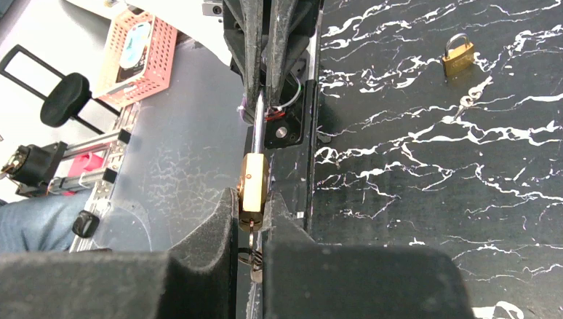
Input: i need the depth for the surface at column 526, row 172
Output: 333 mm
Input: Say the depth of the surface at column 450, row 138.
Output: 388 mm
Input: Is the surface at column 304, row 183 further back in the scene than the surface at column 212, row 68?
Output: No
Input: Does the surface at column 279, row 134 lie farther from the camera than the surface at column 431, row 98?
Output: Yes
